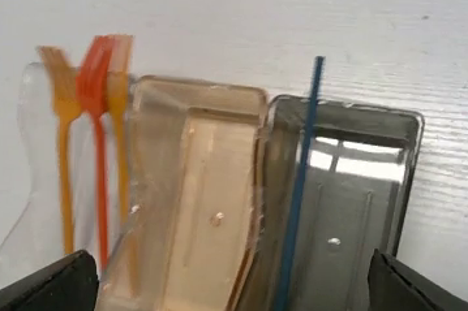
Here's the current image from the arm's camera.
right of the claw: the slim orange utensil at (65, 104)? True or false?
False.
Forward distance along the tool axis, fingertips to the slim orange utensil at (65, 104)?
17.1 centimetres.
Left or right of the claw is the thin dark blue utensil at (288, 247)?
Right.
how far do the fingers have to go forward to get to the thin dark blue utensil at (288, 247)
11.2 centimetres.
